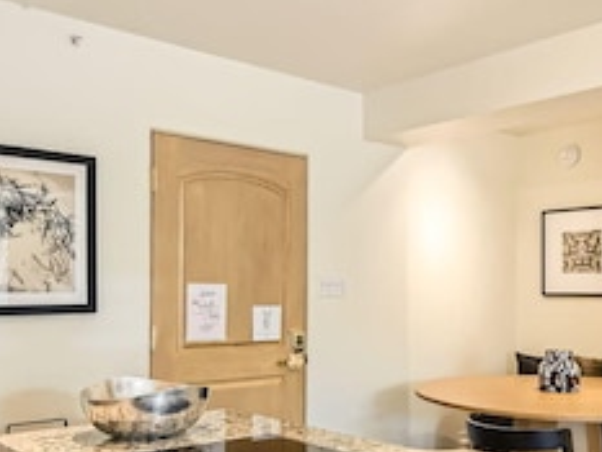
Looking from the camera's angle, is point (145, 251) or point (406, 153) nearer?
point (145, 251)

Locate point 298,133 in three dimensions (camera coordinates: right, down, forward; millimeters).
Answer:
(1, -487, 4016)

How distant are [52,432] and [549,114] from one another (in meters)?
2.64

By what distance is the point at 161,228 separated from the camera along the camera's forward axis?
3481mm

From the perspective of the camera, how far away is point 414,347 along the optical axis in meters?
4.47

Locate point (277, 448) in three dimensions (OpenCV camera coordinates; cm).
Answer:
(-6, 59, 192)

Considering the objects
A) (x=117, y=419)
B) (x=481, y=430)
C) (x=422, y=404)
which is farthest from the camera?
(x=422, y=404)

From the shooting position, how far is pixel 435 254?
4695mm

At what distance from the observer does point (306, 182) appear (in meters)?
4.02

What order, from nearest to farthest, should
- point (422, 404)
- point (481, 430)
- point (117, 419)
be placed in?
1. point (117, 419)
2. point (481, 430)
3. point (422, 404)

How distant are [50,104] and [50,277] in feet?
2.35

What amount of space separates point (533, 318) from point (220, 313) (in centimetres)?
253

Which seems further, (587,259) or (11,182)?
(587,259)

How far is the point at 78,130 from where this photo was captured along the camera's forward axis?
3.28 metres

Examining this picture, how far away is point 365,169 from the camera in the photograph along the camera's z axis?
170 inches

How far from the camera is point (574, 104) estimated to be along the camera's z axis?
3338 millimetres

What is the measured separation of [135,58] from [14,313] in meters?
1.25

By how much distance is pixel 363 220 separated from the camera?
14.0 feet

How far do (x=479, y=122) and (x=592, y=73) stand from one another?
31.4 inches

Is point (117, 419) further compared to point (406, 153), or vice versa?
point (406, 153)

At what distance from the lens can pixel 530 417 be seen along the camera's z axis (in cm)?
293

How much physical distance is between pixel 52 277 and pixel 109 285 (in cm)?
25

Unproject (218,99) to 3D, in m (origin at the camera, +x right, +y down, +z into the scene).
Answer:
(-0.39, -0.61, 3.72)
